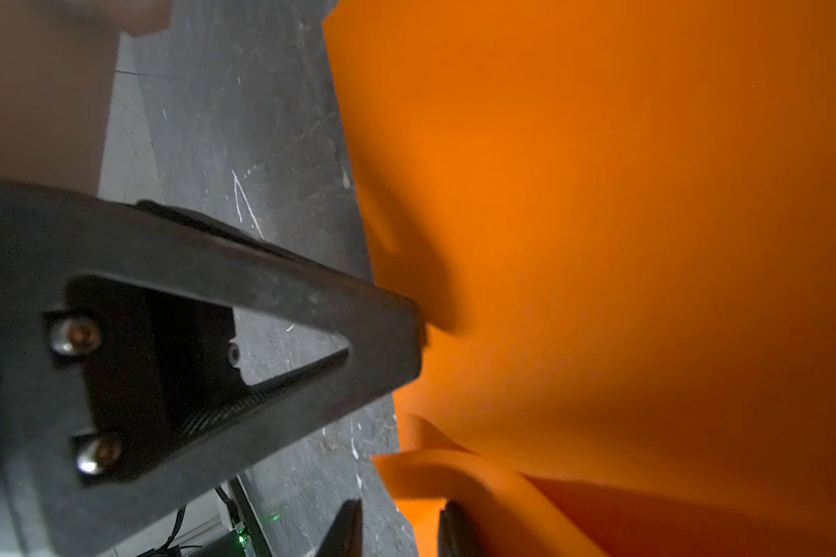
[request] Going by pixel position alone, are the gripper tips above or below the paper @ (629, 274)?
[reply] Below
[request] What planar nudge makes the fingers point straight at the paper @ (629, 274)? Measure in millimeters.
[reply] Right: 33 mm, up: 70 mm
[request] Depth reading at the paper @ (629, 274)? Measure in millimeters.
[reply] 49 mm
